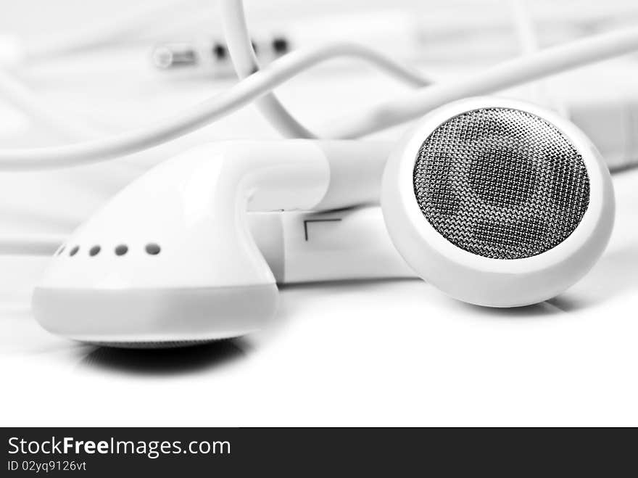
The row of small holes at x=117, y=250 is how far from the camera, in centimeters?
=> About 6.9cm.
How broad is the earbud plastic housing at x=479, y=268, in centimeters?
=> About 1.7cm, judging by the image.
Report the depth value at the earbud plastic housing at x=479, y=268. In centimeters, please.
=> Roughly 7.5cm from the viewpoint.
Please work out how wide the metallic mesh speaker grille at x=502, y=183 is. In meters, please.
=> Roughly 0.013m.
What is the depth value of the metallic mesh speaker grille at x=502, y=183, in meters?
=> That's 0.077m.
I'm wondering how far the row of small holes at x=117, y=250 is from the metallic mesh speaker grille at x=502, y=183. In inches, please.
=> I get 1.1in.
